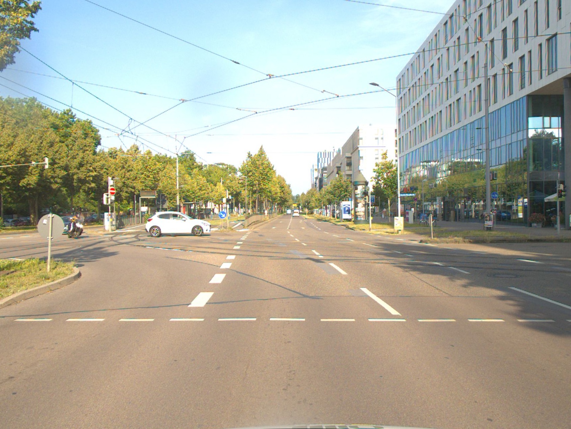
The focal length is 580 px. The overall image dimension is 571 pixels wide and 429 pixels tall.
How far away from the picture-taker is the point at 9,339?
7.04m

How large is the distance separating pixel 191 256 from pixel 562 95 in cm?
3436

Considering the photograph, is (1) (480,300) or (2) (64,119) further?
(2) (64,119)

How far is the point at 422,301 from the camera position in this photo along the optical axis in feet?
31.5

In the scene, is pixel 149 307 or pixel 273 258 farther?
pixel 273 258

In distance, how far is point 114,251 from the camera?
23.1m

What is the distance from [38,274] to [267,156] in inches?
2505

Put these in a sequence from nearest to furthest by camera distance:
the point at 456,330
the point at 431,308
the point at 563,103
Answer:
the point at 456,330 < the point at 431,308 < the point at 563,103

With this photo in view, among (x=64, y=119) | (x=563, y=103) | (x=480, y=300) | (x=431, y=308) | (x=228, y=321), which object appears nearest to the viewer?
(x=228, y=321)

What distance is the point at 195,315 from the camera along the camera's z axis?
847 centimetres

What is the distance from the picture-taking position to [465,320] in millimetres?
7913

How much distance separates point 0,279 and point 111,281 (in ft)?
7.48

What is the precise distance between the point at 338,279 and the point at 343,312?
3.84m

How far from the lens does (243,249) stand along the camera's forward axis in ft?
74.9

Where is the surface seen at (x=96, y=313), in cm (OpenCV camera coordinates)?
(-280, 140, 865)

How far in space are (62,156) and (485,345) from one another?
2595 inches

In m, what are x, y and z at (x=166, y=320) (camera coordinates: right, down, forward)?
(-1.66, 1.40, 8.13)

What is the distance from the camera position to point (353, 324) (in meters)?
7.73

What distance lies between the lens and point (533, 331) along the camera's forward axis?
716 cm

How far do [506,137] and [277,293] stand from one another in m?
48.3

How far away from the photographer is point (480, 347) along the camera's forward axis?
6423 millimetres

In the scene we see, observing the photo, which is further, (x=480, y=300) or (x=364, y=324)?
(x=480, y=300)

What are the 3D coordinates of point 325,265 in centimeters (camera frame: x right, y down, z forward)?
(107, 130, 1537)
